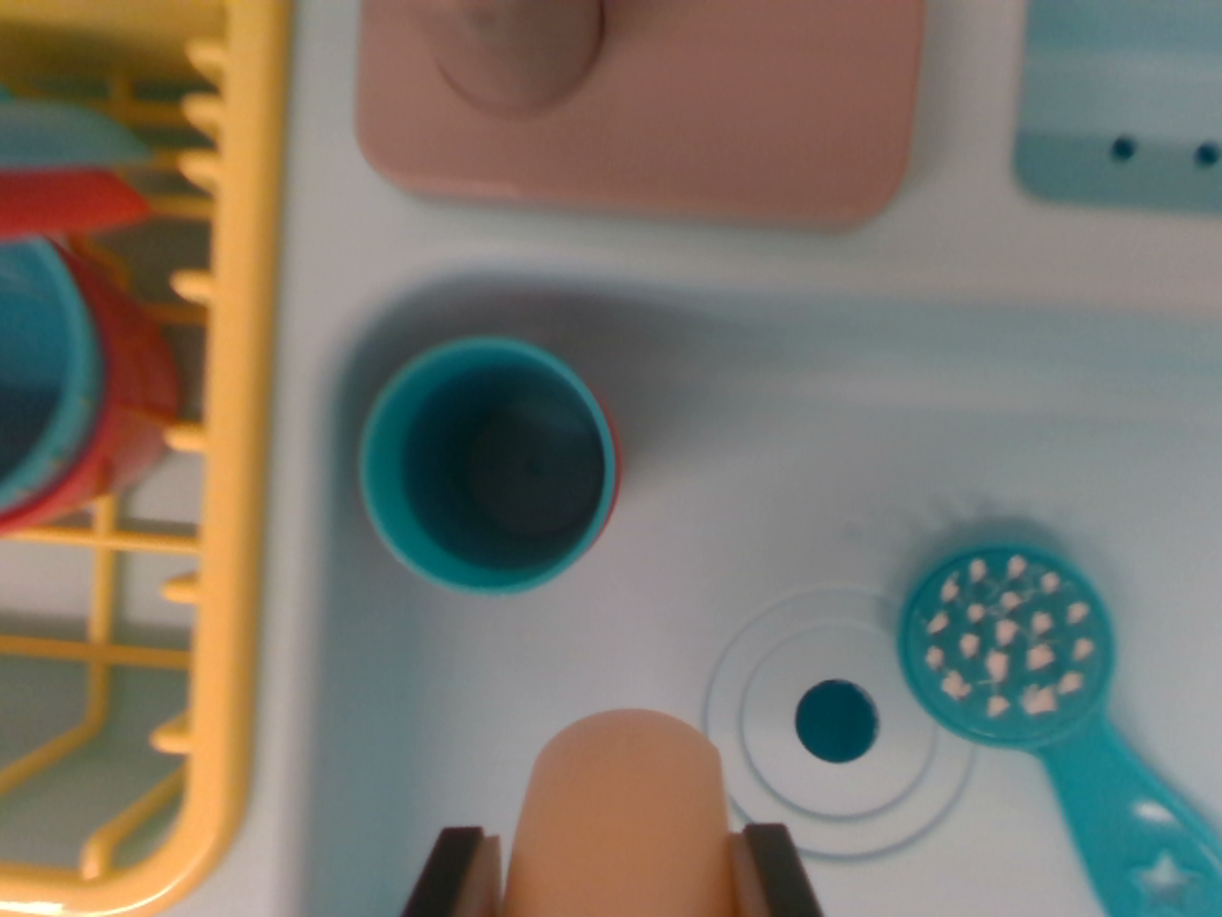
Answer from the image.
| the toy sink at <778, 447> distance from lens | 0.25 m. |
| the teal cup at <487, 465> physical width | 0.04 m. |
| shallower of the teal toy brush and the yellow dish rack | The yellow dish rack. |
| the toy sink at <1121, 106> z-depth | 0.22 m. |
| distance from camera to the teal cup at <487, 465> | 0.24 m. |
